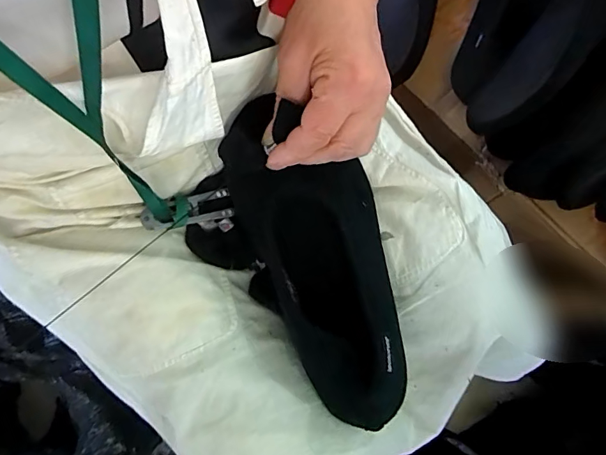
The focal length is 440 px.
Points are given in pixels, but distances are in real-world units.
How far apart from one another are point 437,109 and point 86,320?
1.525 feet

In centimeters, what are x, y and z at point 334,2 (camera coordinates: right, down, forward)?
(1.9, -13.6, 26.6)

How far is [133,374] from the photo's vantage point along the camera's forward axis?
33.5 centimetres

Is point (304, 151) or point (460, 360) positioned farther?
point (460, 360)

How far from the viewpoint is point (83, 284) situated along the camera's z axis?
33.8 centimetres

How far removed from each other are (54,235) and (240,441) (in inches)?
8.22

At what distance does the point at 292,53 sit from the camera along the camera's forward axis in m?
0.279

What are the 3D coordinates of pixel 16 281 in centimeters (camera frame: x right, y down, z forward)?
(-22.8, 4.3, 35.5)

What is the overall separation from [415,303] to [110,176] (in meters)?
0.244

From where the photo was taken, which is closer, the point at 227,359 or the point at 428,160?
the point at 227,359

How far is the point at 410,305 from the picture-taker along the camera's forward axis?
0.346 meters

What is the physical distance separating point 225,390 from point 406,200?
19.6 cm

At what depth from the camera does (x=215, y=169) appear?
0.359 meters

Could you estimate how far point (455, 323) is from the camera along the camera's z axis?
13.37 inches

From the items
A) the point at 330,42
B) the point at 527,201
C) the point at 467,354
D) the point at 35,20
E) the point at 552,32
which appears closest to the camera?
the point at 35,20

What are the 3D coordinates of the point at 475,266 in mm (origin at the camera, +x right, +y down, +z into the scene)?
(132, 29, 335)

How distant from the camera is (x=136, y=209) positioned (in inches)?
13.30

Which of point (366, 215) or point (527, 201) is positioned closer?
point (366, 215)

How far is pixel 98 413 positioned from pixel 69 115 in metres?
0.366

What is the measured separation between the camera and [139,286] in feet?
1.069

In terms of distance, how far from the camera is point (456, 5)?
0.576 m

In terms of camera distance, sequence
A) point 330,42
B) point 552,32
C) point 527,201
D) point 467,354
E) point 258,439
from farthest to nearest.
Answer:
point 527,201, point 552,32, point 467,354, point 258,439, point 330,42

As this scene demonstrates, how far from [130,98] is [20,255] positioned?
173 mm
